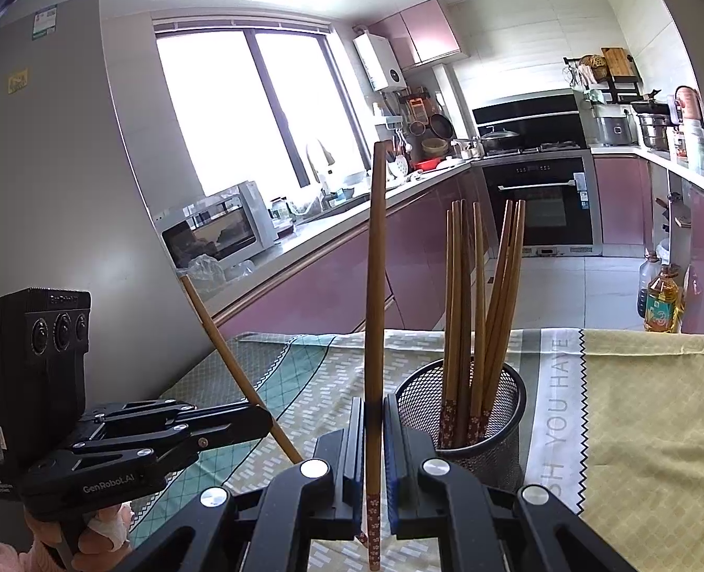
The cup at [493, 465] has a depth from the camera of one hundred fifty-five millimetres.
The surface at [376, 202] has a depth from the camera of one hundred three millimetres.
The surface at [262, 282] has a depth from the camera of eight hundred fifty-eight millimetres.
